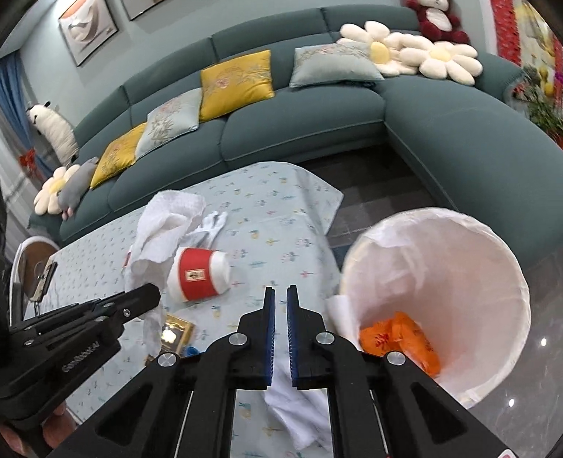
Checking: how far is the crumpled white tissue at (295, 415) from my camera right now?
173 millimeters
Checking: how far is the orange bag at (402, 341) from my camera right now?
304 millimeters
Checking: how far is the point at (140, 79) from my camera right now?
1096 millimeters
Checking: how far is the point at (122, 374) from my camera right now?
239 millimeters
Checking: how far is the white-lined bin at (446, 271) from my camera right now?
299 millimeters
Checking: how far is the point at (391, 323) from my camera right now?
342 millimeters
